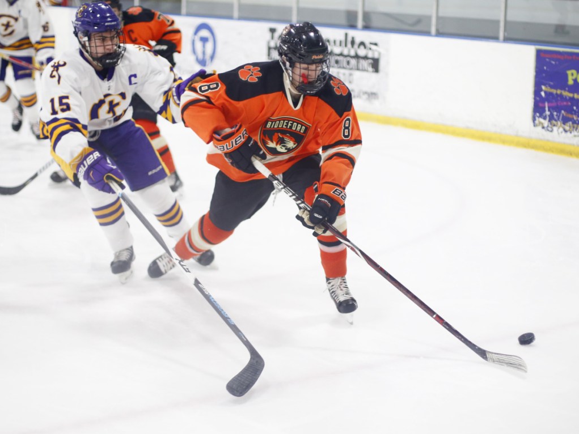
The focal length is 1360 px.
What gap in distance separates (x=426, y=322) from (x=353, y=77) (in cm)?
726

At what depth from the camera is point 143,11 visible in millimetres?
8594

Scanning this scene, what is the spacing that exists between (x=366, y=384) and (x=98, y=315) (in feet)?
4.80

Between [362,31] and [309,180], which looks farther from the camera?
[362,31]

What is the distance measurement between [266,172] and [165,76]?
1193 mm

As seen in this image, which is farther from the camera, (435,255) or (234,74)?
(435,255)

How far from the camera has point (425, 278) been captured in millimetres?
6078

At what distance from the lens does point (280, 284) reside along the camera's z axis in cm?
603

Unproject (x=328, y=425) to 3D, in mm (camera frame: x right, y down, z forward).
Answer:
(111, 603, 3912)

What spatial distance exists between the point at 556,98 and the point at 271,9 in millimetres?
5274

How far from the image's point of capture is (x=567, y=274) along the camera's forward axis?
609 cm

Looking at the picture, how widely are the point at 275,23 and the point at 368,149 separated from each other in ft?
9.74

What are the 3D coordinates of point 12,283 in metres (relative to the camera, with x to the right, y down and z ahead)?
(-1.23, 0.29, 6.01)

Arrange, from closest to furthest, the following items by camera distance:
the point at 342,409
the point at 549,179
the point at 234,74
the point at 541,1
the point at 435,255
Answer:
the point at 342,409 < the point at 234,74 < the point at 435,255 < the point at 549,179 < the point at 541,1

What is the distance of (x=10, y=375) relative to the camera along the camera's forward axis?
14.6 feet

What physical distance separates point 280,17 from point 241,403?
10.4 metres

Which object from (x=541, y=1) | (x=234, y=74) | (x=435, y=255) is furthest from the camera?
(x=541, y=1)

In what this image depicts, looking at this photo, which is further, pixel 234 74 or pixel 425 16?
pixel 425 16

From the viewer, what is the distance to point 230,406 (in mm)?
4113

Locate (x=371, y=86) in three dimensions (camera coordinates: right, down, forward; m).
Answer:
(0.73, -1.17, 12.12)

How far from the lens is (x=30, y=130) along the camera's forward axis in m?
11.2

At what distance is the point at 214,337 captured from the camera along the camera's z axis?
199 inches

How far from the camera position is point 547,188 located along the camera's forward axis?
28.0 ft
